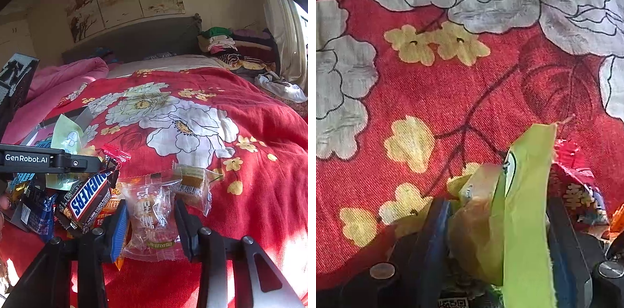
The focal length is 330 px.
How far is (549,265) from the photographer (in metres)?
0.09

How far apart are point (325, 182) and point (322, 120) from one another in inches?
1.10

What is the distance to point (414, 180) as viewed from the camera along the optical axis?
132 mm

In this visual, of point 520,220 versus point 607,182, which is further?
point 607,182

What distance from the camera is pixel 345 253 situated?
0.394 ft

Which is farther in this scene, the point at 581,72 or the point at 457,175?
the point at 581,72

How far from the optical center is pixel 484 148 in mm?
140

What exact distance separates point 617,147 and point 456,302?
4.20 inches

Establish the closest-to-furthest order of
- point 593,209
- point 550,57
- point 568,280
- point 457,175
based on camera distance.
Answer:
point 568,280 < point 593,209 < point 457,175 < point 550,57

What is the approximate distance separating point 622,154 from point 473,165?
7.6cm

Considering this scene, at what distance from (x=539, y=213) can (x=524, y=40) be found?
9.7 centimetres

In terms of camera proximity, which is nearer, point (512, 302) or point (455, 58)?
point (512, 302)

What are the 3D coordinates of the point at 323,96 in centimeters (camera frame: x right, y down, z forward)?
(-6.6, -2.4, 13.8)

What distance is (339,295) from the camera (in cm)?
7.2

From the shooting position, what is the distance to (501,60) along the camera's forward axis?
153mm

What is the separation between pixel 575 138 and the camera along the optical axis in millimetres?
149

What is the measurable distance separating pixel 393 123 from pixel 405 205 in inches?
1.37

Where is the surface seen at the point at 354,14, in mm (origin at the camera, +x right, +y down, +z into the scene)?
(-62, -71, 156)

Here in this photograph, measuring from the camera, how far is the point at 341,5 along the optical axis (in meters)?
0.16

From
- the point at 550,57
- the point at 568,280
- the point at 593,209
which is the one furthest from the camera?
the point at 550,57

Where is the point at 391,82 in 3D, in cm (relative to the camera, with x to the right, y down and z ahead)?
(-3.5, -3.1, 14.4)

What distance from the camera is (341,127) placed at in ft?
0.44

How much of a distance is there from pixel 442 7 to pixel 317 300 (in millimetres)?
148
